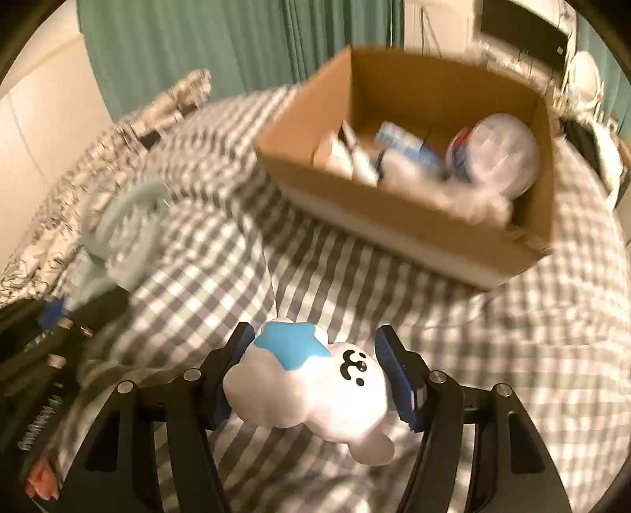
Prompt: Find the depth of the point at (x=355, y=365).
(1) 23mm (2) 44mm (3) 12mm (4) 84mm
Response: 4

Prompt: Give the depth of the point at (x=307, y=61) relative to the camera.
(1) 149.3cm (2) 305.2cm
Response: 1

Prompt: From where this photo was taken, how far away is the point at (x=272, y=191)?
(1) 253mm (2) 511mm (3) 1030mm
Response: 1

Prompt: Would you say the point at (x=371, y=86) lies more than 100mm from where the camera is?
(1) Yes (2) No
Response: 1

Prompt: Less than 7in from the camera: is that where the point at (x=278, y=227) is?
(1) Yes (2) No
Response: 2

